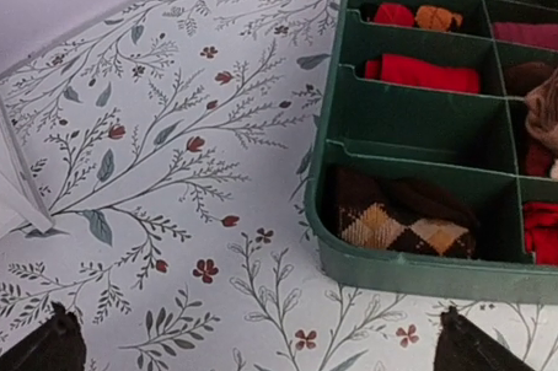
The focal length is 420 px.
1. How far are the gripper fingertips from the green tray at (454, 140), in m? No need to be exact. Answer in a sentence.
The separation between the fingertips and the green tray at (454, 140) measures 0.24 m.
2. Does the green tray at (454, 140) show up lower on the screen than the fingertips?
No.
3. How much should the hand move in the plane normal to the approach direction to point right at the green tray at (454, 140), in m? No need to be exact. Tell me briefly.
Shift 0.14 m to the right and 0.04 m down.
